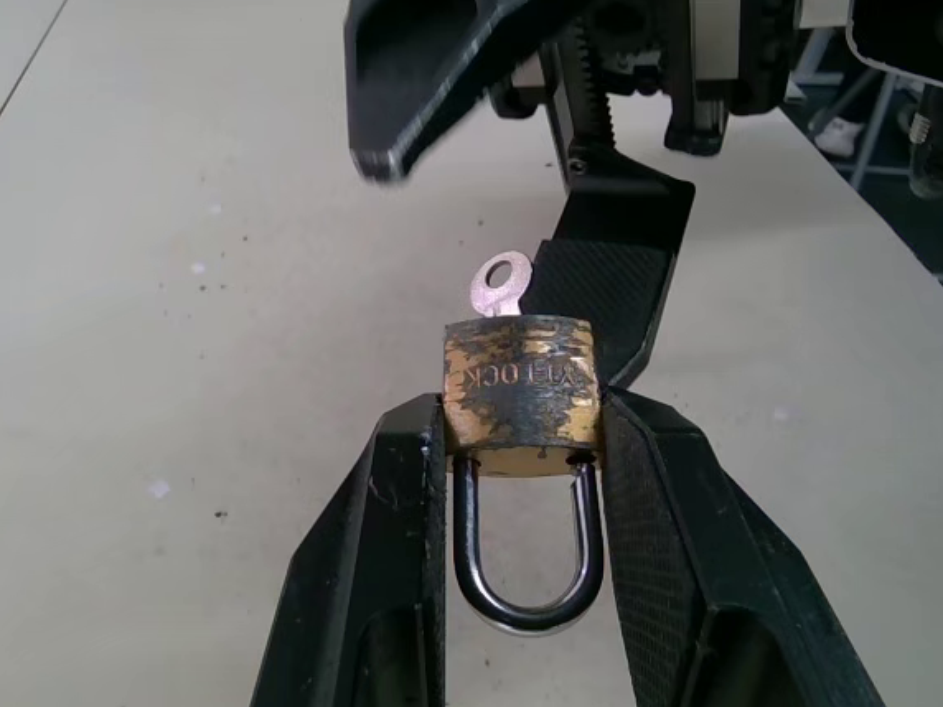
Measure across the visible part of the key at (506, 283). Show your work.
Actual span ≈ 1.0 cm
Edge pixels: (470, 283), (528, 283)
Span in the image = 528 − 470 = 58 px
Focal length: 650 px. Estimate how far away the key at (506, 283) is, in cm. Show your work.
Depth = focal length × actual span / span in the image = 650 × 1.0 / 58 = 11.2 cm
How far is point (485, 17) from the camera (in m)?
0.072
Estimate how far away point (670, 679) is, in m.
0.065
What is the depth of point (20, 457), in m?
0.178
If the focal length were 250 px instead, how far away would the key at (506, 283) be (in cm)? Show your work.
Depth = focal length × actual span / span in the image = 250 × 1.0 / 58 = 4.3 cm
